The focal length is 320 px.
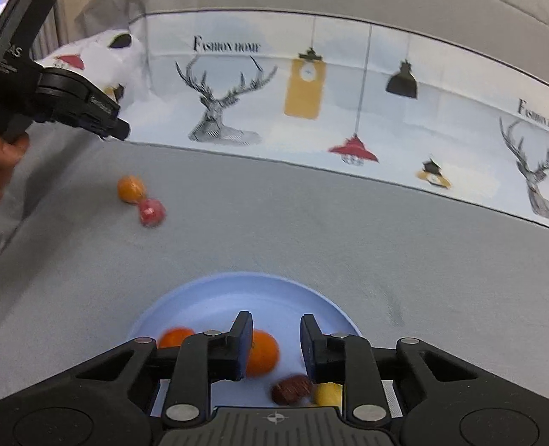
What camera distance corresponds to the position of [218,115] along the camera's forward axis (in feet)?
1.808

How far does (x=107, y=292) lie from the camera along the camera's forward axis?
0.934 ft

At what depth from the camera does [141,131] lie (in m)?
0.530

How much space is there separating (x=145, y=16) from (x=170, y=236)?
487mm

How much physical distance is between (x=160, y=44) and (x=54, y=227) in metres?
0.408

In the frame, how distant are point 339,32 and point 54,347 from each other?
0.603m

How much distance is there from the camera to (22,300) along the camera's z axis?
26.2 cm

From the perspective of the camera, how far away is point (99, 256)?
1.047 feet

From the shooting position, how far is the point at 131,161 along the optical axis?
1.512 feet

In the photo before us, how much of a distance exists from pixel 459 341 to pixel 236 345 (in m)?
0.260

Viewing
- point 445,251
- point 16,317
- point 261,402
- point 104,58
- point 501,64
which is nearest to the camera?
point 261,402

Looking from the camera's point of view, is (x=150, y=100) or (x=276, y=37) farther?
(x=150, y=100)

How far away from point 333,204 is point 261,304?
0.180m

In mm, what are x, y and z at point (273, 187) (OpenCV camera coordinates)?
(-2, -48, 425)

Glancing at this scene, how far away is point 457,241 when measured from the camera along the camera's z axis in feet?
1.189

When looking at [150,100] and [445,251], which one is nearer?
[445,251]

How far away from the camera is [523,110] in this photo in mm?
433

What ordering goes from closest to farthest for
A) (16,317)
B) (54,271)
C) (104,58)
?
(16,317) → (54,271) → (104,58)

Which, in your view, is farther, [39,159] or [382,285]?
[39,159]

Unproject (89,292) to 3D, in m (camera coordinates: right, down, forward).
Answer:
(-0.191, 0.068, 0.282)

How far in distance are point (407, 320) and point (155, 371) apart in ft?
0.855

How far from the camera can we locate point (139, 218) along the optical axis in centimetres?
36.9

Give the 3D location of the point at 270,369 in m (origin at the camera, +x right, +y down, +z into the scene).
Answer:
(-0.003, 0.110, 0.222)
